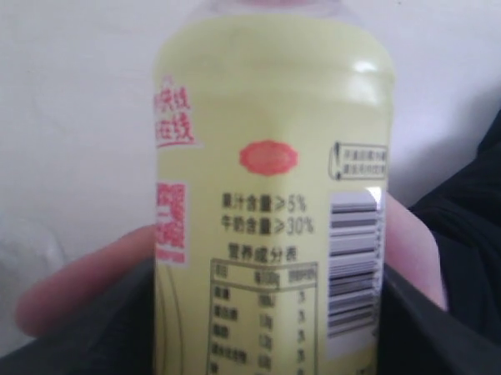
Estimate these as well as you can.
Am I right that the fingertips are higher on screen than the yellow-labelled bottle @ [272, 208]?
No.

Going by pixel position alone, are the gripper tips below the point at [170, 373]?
No.

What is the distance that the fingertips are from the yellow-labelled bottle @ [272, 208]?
Around 5.1 centimetres, I'd say.

